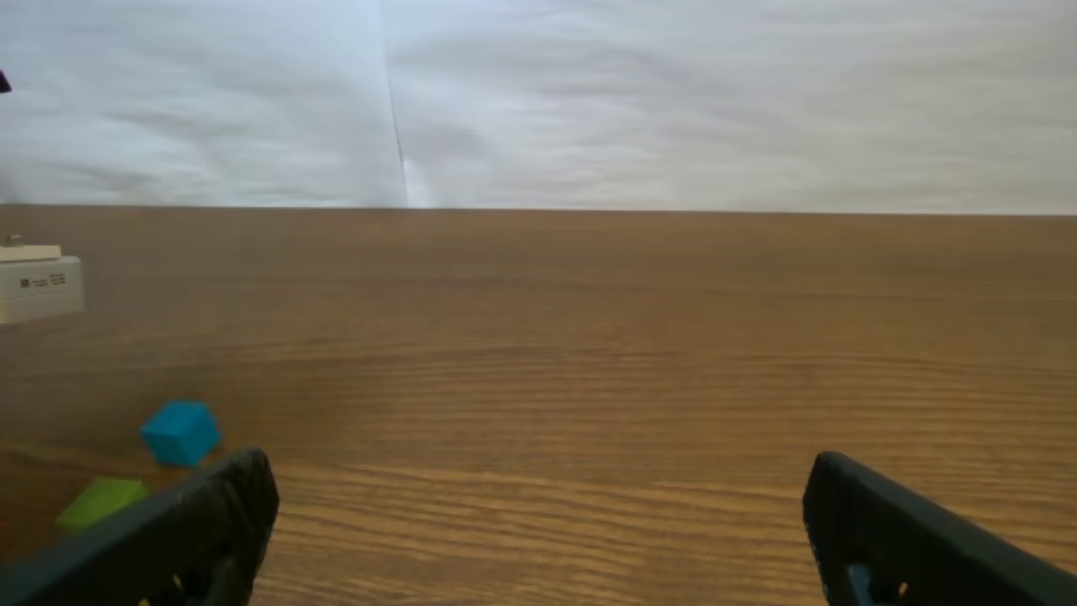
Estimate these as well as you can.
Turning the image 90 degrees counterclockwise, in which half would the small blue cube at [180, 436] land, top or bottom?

bottom

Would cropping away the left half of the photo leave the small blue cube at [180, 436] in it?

no

